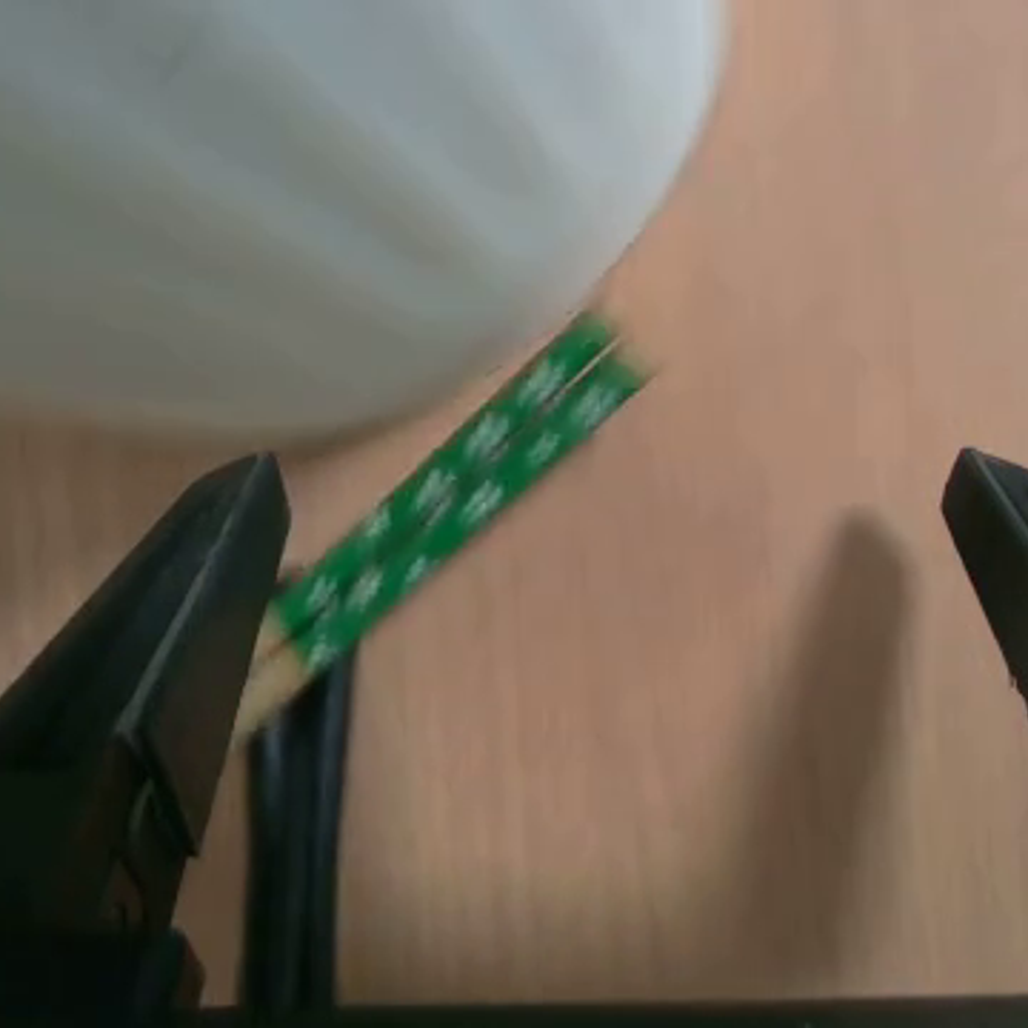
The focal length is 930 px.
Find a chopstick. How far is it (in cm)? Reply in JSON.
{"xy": [455, 501], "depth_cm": 15.3}
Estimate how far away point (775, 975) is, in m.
0.149
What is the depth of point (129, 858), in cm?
8.1
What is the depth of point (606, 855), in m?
0.153
